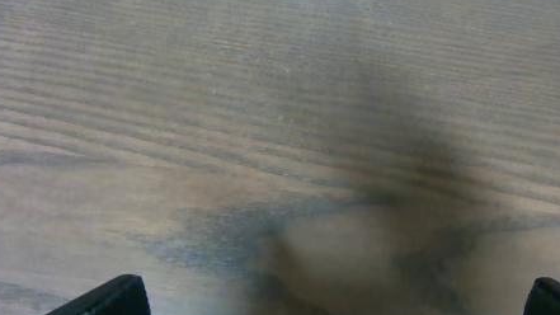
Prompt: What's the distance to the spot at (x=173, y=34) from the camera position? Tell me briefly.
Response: 0.248 meters.

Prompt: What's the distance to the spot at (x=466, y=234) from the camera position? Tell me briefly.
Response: 0.188 meters.

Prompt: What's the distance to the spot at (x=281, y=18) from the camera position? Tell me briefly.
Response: 0.249 meters.

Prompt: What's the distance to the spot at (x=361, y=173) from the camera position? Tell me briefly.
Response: 0.205 meters.

